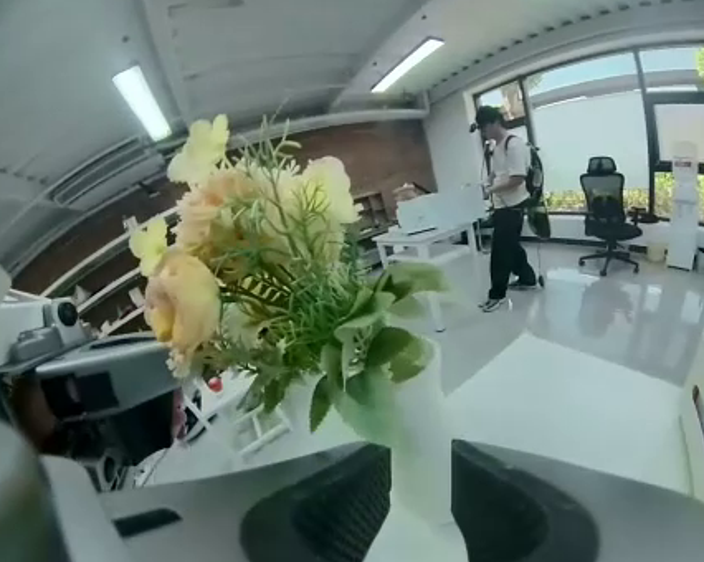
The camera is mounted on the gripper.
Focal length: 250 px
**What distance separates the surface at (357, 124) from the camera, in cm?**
Around 392.7 centimeters.

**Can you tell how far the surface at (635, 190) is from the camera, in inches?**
Around 67.5 inches.

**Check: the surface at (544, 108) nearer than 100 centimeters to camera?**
No.

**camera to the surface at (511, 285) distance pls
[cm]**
Around 206.7 centimeters.

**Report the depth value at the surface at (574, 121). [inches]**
Around 85.7 inches.

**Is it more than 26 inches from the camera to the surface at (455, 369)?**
Yes.

